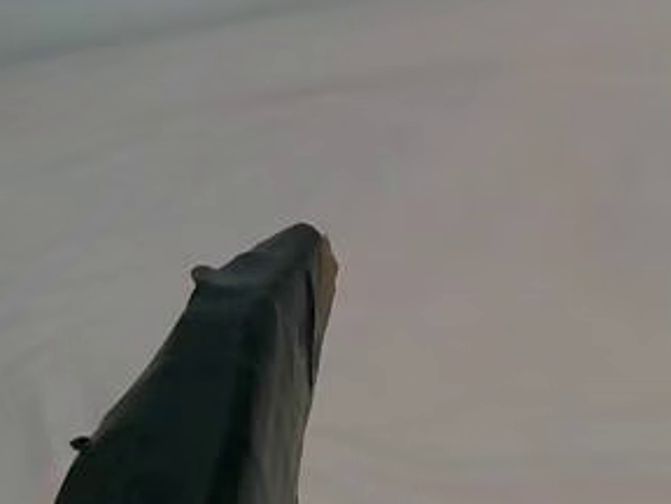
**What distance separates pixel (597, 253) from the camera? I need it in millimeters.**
583 millimeters

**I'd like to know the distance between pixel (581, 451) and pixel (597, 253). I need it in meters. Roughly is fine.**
0.14 meters

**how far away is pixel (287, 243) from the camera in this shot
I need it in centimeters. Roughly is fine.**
10 centimeters

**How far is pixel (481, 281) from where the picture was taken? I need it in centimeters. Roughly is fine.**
59 centimeters

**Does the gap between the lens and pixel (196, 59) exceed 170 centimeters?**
no

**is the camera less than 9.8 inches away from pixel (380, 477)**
no

